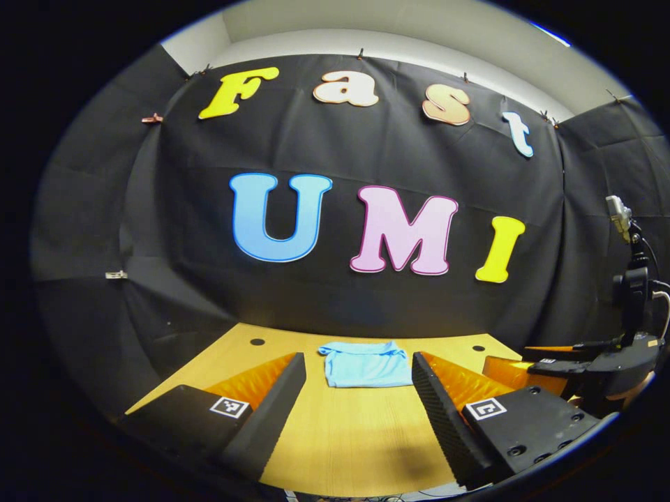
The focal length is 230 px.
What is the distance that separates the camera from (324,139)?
67.4 cm

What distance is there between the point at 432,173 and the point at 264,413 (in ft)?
2.653

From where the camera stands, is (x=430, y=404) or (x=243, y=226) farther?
(x=243, y=226)

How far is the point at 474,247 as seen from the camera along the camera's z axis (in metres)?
0.709

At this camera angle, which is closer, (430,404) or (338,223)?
(430,404)

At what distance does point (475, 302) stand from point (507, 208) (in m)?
0.449

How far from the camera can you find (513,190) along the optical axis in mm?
663

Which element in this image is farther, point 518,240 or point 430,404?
point 518,240

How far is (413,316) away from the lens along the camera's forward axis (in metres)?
0.762

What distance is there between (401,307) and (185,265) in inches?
32.14

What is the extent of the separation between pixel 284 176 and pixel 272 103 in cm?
36.4

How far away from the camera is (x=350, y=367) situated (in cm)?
58.1

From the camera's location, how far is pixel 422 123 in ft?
2.151

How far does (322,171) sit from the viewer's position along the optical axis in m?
0.686

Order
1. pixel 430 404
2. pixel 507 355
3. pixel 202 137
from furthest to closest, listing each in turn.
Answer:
pixel 202 137 > pixel 507 355 > pixel 430 404

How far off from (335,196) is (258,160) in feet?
0.997

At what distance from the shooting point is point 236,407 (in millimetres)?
63

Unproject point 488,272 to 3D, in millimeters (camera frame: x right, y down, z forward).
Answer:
(585, 91, 718)

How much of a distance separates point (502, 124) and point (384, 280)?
93.1 centimetres

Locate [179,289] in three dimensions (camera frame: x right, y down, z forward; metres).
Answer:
(-0.597, 0.157, 0.693)

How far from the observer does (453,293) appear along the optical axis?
0.738 m

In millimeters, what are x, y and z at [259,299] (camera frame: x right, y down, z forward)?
(-278, 196, 777)

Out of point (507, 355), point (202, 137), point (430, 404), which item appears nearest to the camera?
point (430, 404)
